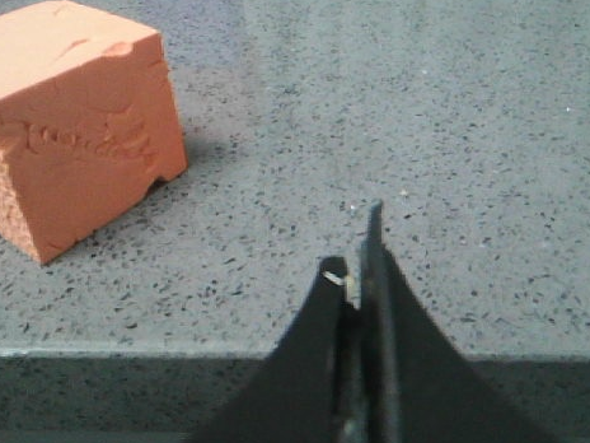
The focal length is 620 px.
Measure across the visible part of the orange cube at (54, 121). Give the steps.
True span ≈ 8.9 cm
Endpoints: (29, 6), (81, 239)
Span in pixels = √((81 − 29)² + (239 − 6)²) = 239 px
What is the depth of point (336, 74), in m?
0.312
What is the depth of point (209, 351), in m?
0.177
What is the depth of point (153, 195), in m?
0.234
